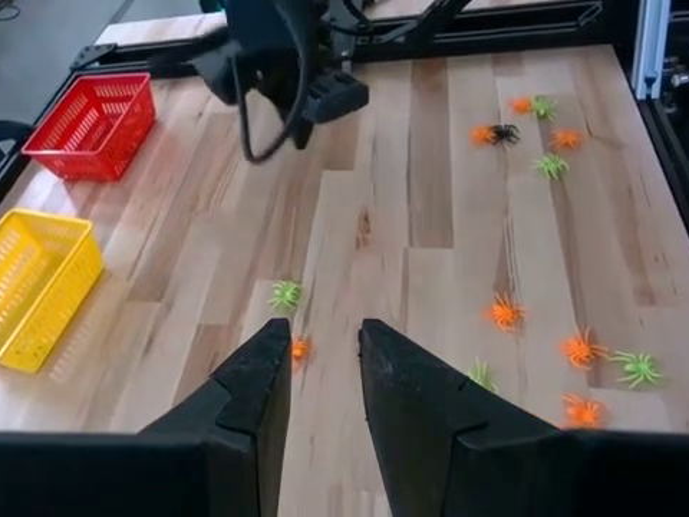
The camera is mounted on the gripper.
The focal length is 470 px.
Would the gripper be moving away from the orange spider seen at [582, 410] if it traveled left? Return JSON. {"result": true}
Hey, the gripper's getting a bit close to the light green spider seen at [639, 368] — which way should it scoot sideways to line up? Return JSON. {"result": "right"}
